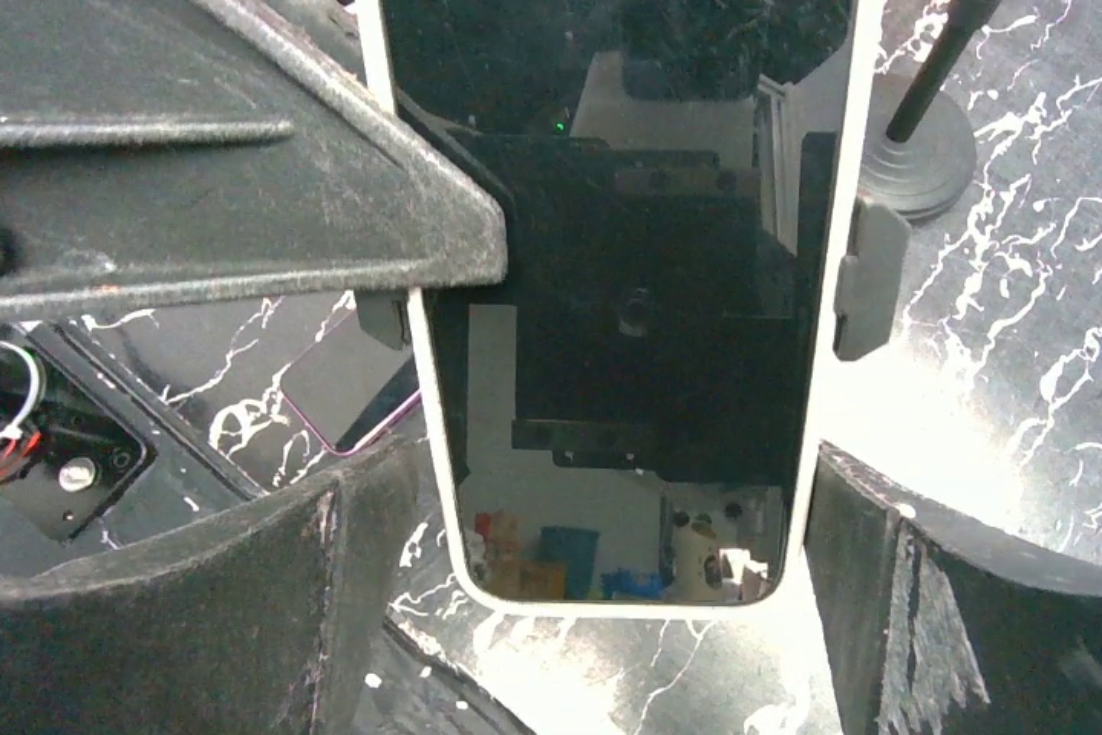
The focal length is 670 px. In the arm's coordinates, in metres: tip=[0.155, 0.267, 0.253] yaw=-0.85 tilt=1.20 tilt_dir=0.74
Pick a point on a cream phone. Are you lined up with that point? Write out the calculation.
Cream phone: pixel (616, 371)
Going straight down, the gripper lands at: (603, 452)
Gap right in the image ≈ 0.005 m
Gap up in the image ≈ 0.007 m
Image right, in the arm's axes = (cos(yaw), sin(yaw)) = (cos(-0.85), sin(-0.85)) = (0.660, -0.751)
Image up, in the arm's axes = (-sin(yaw), cos(yaw)) = (0.751, 0.660)
Move = gap right × image right + gap up × image up = 0.005 × (0.660, -0.751) + 0.007 × (0.751, 0.660) = (0.009, 0.001) m
Target = tip + move = (0.155, 0.267) + (0.009, 0.001) = (0.164, 0.268) m
Distance to move = √(0.009² + 0.001²) = 0.009 m
Lined up (within 0.02 m)? 0.009 < 0.02, so yes
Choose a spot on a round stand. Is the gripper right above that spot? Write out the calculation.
Round stand: pixel (919, 172)
Going straight down, the gripper lands at: (603, 452)
Gap right in the image ≈ 0.184 m
Gap up in the image ≈ 0.226 m
Image right, in the arm's axes = (cos(yaw), sin(yaw)) = (cos(-0.85), sin(-0.85)) = (0.660, -0.751)
Image up, in the arm's axes = (-sin(yaw), cos(yaw)) = (0.751, 0.660)
Move = gap right × image right + gap up × image up = 0.184 × (0.660, -0.751) + 0.226 × (0.751, 0.660) = (0.291, 0.011) m
Target = tip + move = (0.155, 0.267) + (0.291, 0.011) = (0.446, 0.278) m
Distance to move = √(0.291² + 0.011²) = 0.291 m
Lined up (within 0.02 m)? 0.291 ≥ 0.02, so no
